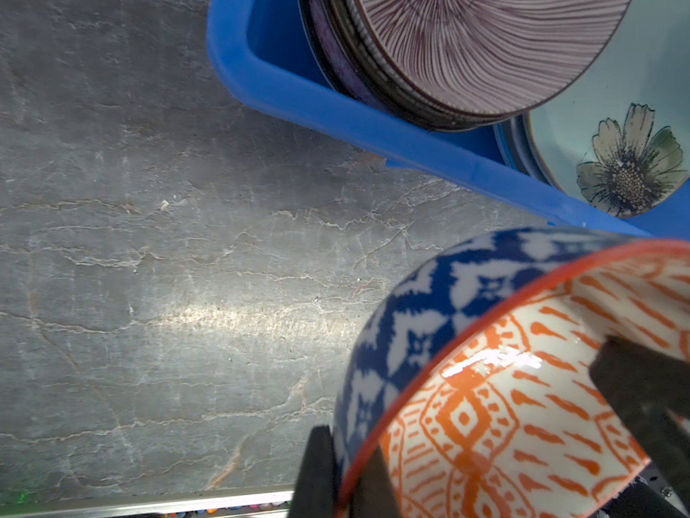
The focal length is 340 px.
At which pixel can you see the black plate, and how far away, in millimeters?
(385, 102), 131 millimeters

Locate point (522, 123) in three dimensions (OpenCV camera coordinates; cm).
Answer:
(10.8, -7.7, 21.0)

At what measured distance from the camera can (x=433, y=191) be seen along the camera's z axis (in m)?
0.250

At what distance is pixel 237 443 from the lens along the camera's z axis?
252 millimetres

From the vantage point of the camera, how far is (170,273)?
20.7 cm

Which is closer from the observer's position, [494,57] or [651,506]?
[494,57]

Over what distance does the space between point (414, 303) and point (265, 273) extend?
6.51 inches

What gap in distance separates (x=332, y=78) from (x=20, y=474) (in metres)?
0.288

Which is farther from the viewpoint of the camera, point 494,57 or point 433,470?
point 494,57

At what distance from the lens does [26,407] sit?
0.201m

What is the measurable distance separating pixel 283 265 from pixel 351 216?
0.183 feet

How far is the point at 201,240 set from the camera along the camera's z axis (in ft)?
0.684

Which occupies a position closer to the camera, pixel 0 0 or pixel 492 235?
pixel 492 235

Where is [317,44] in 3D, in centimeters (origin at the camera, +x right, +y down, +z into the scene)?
(-1.1, -8.4, 14.1)

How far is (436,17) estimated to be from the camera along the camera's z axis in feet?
0.513

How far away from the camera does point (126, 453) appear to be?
0.747 feet

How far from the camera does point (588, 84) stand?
23.0 cm

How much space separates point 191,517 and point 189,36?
307 mm
